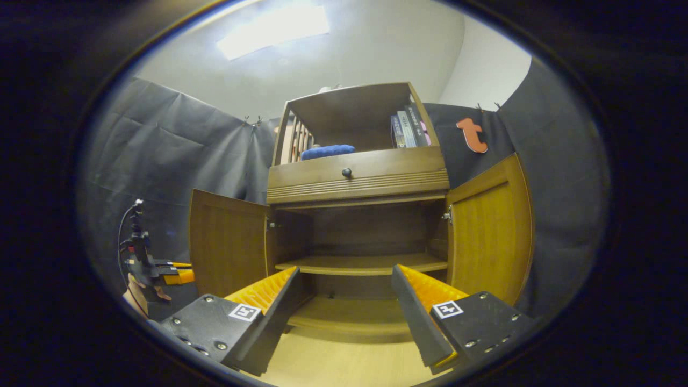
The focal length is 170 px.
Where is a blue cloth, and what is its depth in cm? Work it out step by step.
Location: (335, 149)
Opposite edges: (301, 155), (353, 147)
Span in the image = sqrt((353 - 301)^2 + (155 - 147)^2) = 53 px
Physical span ≈ 18.0 cm
Depth = focal length * physical span / span in the image = 170 * 18.0 / 53 = 57.7 cm
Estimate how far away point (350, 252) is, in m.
0.861
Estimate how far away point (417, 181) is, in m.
0.433
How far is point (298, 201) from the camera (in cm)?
48.5
